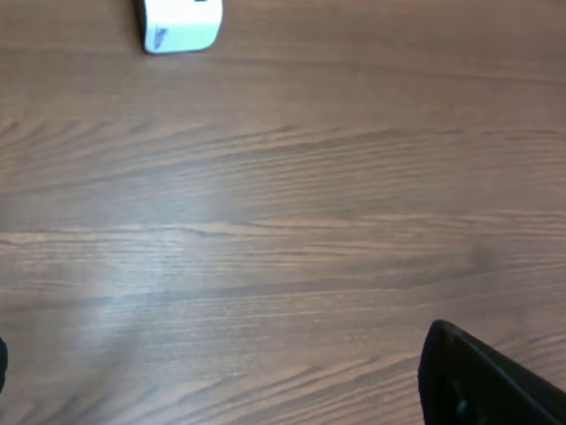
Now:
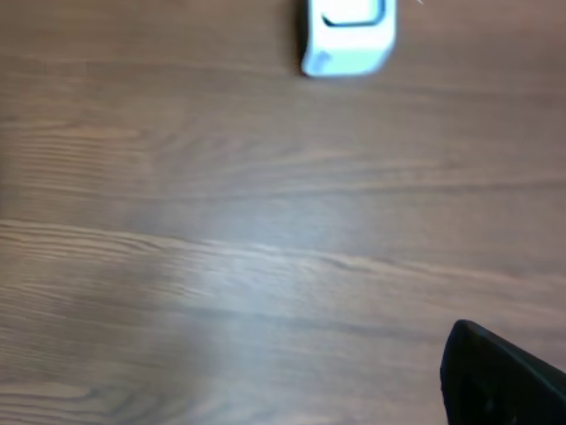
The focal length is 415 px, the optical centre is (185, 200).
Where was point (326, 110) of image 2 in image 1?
[172, 85]
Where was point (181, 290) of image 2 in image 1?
[45, 285]
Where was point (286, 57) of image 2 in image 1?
[127, 36]
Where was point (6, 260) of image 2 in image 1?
out of view
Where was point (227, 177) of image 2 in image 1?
[80, 161]
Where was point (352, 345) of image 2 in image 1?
[223, 307]
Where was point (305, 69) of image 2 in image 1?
[147, 47]
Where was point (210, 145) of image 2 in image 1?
[58, 130]
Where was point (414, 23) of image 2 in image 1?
[243, 0]
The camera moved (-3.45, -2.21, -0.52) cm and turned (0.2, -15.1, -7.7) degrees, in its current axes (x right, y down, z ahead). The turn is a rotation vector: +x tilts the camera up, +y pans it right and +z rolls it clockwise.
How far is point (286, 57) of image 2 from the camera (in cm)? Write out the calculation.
In image 1: (127, 36)
Lens distortion: small
Corrected for the turn = (127, 36) rotated by (-0.2, 15.1, 7.7) degrees = (259, 38)
Parallax in x = 259 − 286 = -27 px
Pixels from centre = 259 − 185 = 74 px
Depth = (focal length × move right − pixels from centre × move ahead) / parallax = (415 × (-3.45) − 74 × (-0.52)) / (-27) = (-1431.75 − (-38.48)) / (-27) = -1393.27 / (-27) = 51.6 cm
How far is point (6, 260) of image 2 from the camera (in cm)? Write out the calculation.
In image 1: out of view, so can't triangulate
Depth by eye ≈ 45.0 cm
